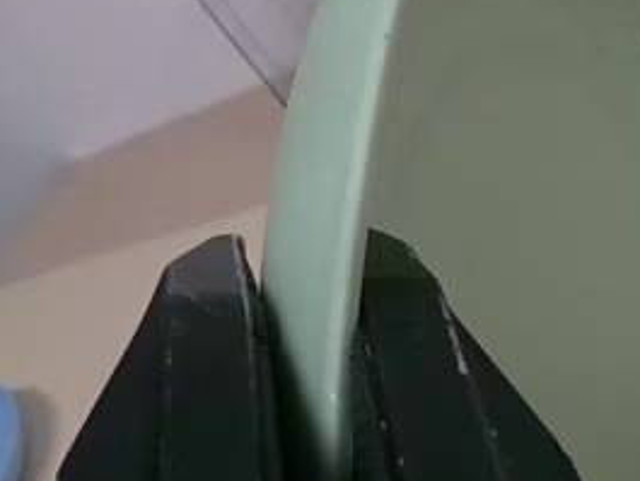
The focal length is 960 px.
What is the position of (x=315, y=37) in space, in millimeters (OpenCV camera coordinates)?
(-1, -19, 89)

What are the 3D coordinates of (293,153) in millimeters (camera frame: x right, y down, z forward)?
(-2, -8, 84)

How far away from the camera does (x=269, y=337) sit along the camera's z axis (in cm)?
7.8

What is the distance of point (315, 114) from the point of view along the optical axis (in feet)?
0.273

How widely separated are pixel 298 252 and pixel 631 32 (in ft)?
0.429

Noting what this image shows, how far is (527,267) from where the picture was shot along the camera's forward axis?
0.510ft

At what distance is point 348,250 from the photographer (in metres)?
0.075

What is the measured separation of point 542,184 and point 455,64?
0.032 metres

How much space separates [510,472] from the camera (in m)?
0.066

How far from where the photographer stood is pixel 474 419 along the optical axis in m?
0.068

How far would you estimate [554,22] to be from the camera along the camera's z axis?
0.543 ft

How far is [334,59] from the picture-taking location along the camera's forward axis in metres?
0.084

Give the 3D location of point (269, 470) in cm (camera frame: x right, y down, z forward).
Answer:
(-0.3, 1.5, 6.5)

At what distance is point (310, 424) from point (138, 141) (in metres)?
0.762

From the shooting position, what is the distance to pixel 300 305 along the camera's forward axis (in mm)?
76
